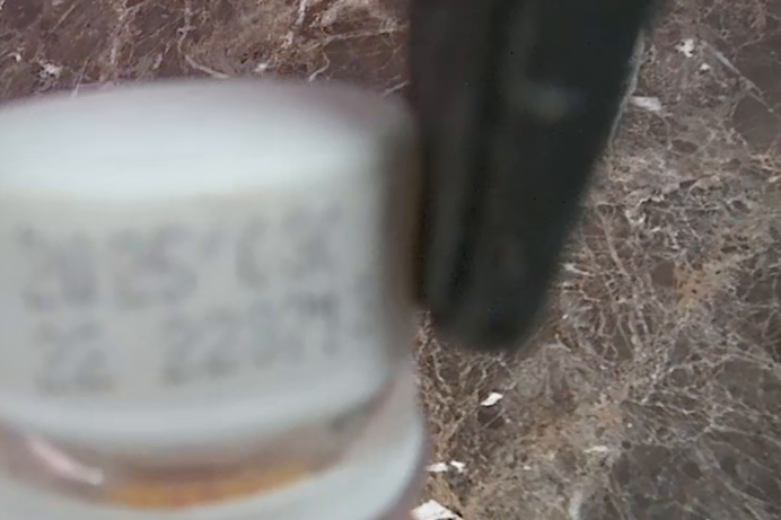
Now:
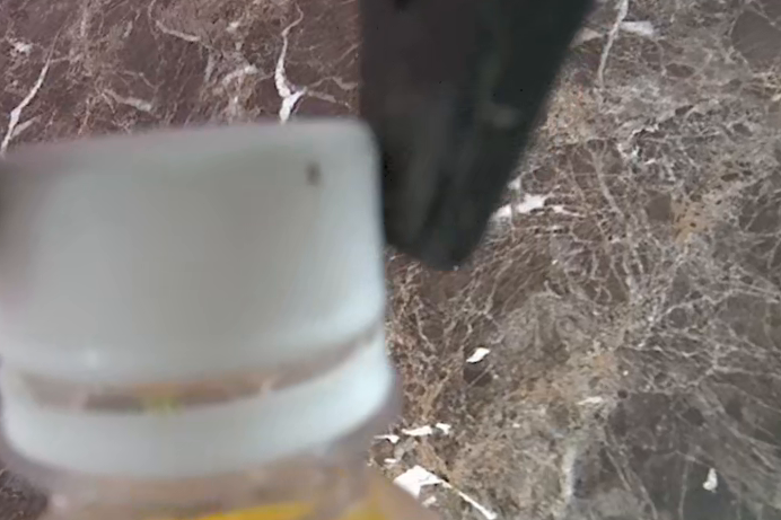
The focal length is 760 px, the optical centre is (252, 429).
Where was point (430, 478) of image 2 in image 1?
[444, 513]
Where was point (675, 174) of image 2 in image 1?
[678, 243]
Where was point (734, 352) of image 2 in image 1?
[729, 413]
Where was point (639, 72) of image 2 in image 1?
[647, 145]
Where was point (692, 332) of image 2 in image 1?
[691, 391]
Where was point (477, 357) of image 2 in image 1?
[491, 401]
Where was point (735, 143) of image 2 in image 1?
[734, 218]
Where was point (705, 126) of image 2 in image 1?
[707, 201]
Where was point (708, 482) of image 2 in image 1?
out of view
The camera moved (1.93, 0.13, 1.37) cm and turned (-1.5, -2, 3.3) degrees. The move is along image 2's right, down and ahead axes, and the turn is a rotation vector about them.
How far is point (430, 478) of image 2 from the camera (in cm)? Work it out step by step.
Match in image 1: (444, 513)
Lens distortion: small
With the camera's turn undone = (444, 513) rotated by (1.5, 2, -3.3) degrees = (476, 482)
Parallax in x = 476 - 430 = 46 px
Pixels from centre = 476 - 252 = 224 px
Depth = (focal length × move right - pixels from centre × move ahead) / parallax = (760 × 1.93 - 224 × 1.37) / 46 = (1466.8 - 306.88) / 46 = 1159.92 / 46 = 25.2 cm
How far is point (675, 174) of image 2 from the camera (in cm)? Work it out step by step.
Match in image 1: (678, 243)
Lens distortion: small, but non-square pixels can throw off triangulation
Depth by eye ≈ 28.3 cm
